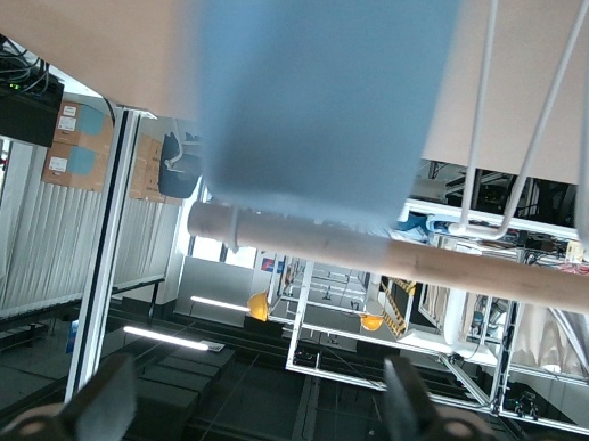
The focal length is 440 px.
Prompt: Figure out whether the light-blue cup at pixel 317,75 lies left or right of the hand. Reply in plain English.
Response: Right, judging by the image.

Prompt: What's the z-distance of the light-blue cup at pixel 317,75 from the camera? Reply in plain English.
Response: I'd say 12.7 cm.

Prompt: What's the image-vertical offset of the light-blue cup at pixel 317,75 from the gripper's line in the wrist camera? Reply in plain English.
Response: That's 10.6 cm up, gripper frame.

